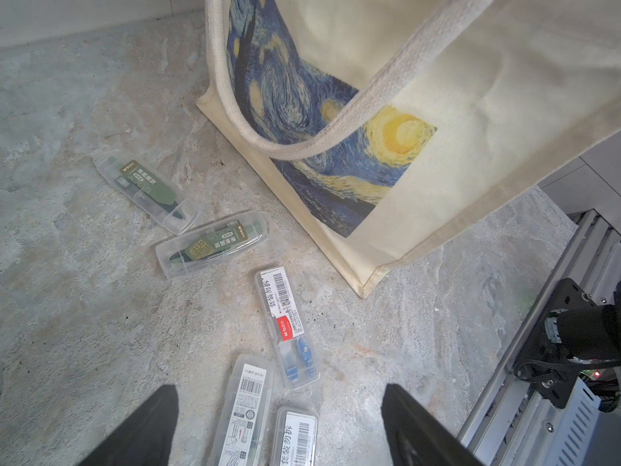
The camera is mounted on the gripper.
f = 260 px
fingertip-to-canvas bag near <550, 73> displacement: Right by 124mm, up by 100mm, forward by 79mm
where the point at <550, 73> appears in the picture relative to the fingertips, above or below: Above
